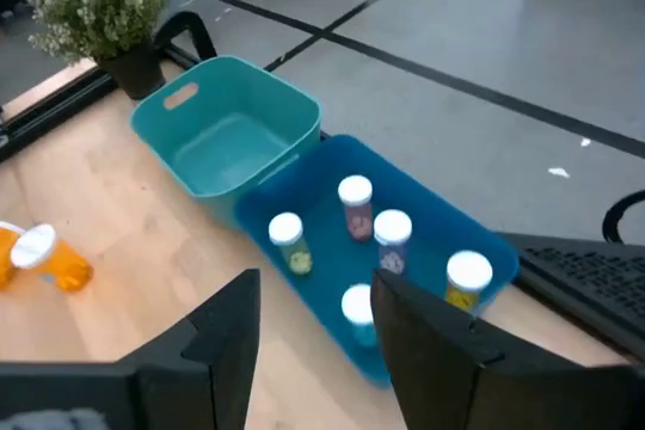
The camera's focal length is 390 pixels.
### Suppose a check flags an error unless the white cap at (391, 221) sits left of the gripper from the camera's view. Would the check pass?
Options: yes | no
no

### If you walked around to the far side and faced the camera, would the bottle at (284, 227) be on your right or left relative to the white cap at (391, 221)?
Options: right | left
right

